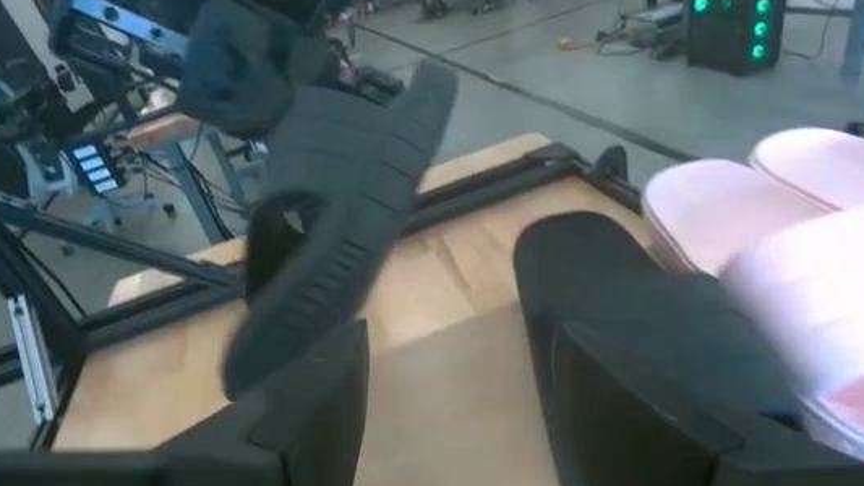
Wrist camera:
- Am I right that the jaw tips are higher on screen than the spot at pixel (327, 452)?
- yes
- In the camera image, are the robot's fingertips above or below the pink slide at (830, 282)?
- below
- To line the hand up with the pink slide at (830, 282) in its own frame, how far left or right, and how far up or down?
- right: 0.164 metres; down: 0.029 metres
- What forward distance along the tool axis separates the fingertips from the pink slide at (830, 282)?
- 0.105 metres
